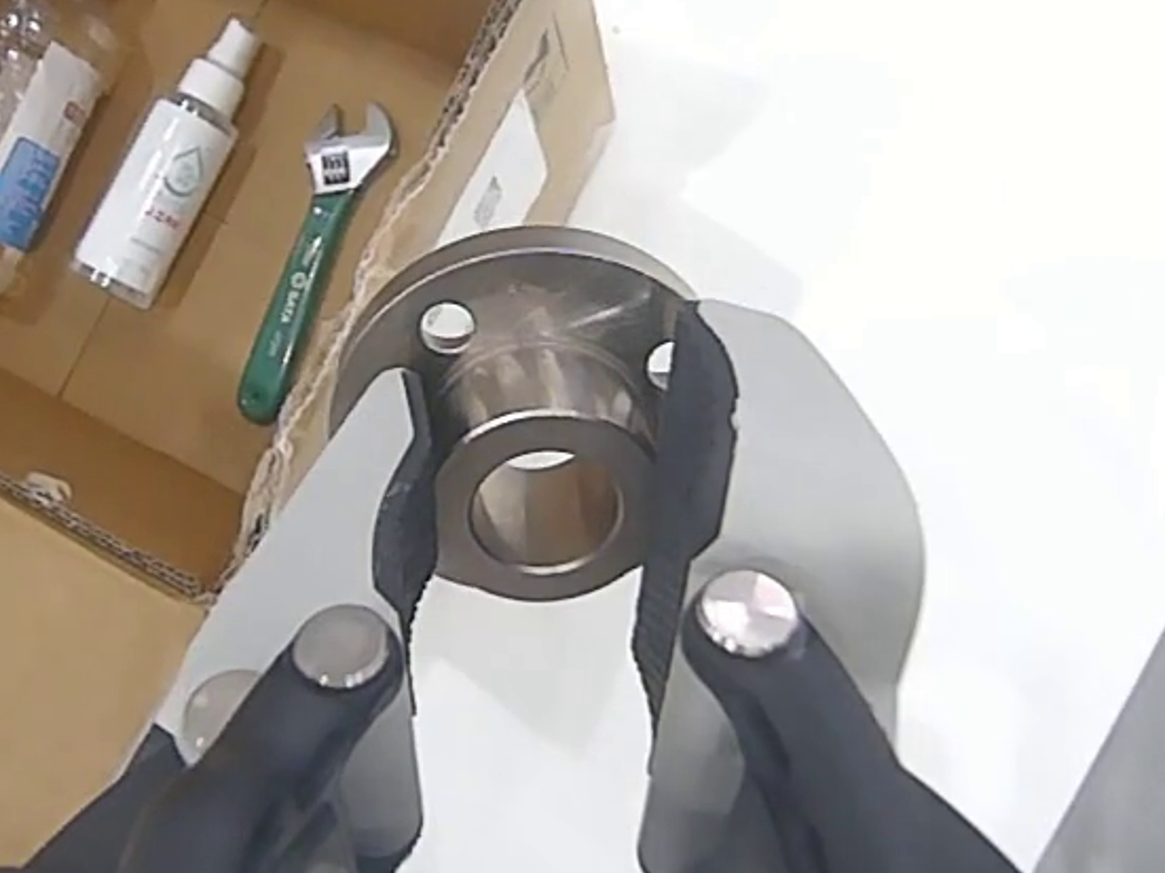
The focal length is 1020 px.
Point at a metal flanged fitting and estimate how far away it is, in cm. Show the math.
Position in the image: (531, 337)
Edges: (470, 585), (534, 227)
Span in the image = √((534 − 470)² + (585 − 227)²) = 364 px
Physical span ≈ 4.6 cm
Distance from the camera = focal length × physical span ÷ span in the image = 1020 × 4.6 ÷ 364 = 12.9 cm
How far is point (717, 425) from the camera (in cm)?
10.6
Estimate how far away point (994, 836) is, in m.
0.398
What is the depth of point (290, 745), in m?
0.080
